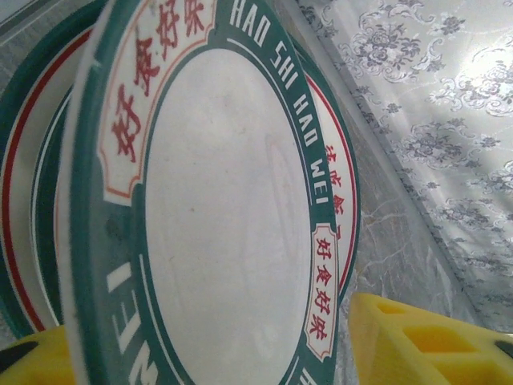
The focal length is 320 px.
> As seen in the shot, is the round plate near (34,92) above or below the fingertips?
Above.
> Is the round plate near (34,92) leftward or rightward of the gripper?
Left.
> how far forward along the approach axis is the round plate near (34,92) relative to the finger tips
About 3.6 centimeters.
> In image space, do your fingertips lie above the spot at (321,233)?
No.
